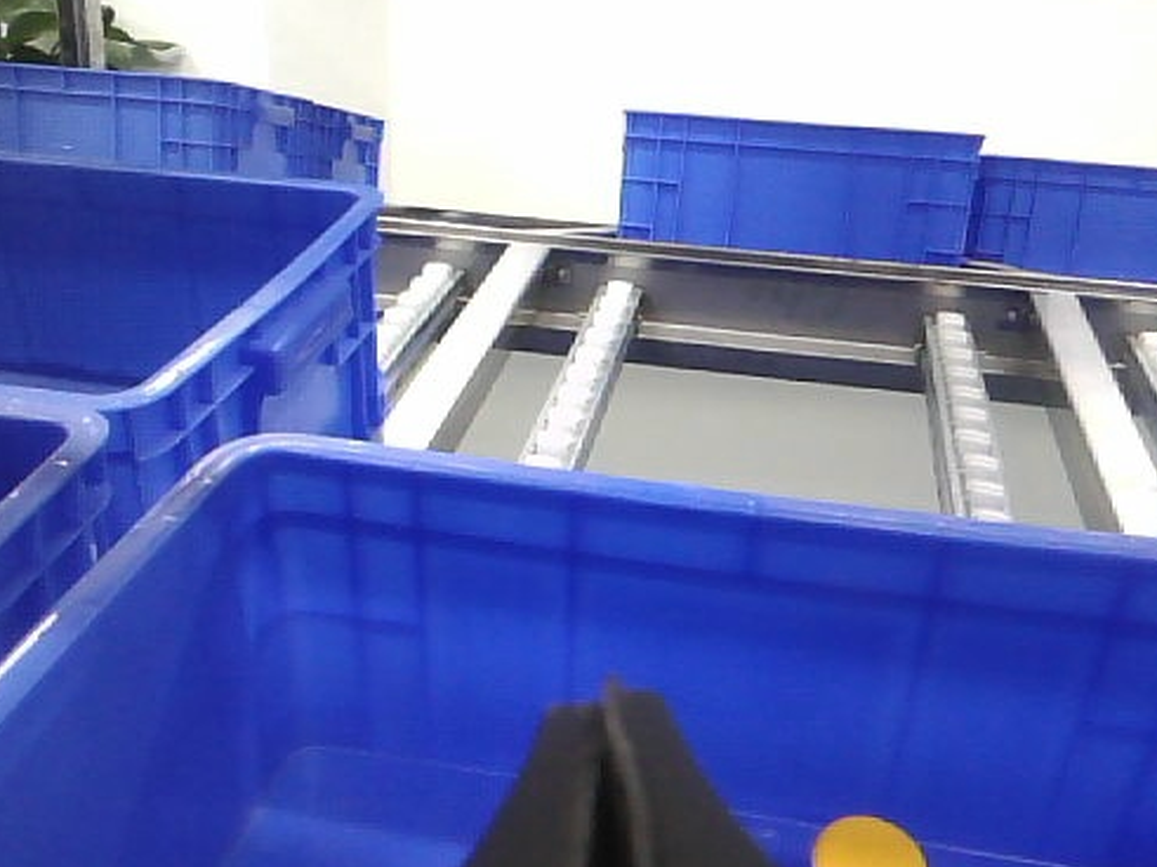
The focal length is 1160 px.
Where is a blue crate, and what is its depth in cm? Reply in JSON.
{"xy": [726, 182], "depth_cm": 145.4}
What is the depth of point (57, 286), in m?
0.83
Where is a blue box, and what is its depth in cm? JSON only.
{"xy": [135, 118], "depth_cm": 154.6}
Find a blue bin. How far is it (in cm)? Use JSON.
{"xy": [199, 307], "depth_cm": 81.6}
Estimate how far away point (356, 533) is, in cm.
47.8
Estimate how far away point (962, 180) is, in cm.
140.9
